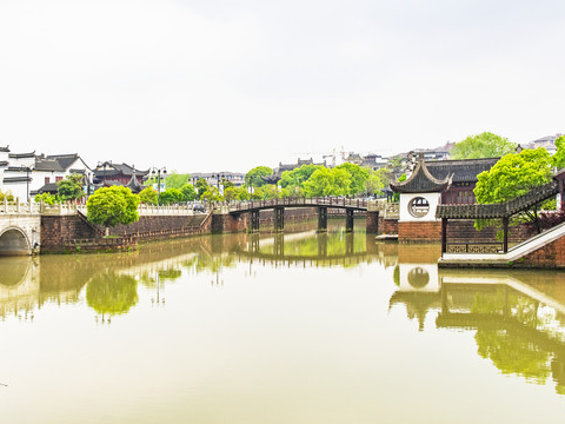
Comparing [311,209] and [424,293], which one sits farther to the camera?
[311,209]

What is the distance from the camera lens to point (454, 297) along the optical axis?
1979cm

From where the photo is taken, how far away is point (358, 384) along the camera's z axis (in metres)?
10.7

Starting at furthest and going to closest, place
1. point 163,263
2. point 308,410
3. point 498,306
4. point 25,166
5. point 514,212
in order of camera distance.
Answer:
point 25,166, point 163,263, point 514,212, point 498,306, point 308,410

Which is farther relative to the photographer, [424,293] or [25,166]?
[25,166]

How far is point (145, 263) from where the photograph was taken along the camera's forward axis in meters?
30.4

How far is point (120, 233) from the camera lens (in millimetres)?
40791

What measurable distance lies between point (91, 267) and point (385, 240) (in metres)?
20.9

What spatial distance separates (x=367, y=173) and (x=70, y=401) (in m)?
71.3

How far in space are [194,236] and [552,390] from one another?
3942 centimetres

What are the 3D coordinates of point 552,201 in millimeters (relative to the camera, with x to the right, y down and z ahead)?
(14462, -537, 33866)

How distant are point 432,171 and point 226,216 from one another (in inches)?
683

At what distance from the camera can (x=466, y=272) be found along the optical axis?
80.9 ft

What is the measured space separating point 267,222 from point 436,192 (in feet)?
99.4

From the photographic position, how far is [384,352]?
12.9 metres

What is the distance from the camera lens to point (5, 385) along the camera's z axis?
32.8 feet

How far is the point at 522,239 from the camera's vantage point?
35.5m

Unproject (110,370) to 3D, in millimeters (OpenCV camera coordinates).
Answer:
(-3289, 3021, 11493)

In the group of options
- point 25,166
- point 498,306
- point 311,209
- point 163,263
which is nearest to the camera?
point 498,306

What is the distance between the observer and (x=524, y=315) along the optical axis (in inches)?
669

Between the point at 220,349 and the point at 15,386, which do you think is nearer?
the point at 15,386

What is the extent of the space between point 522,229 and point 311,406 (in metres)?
29.4

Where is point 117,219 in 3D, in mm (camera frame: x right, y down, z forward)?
(-9739, 451, 35514)
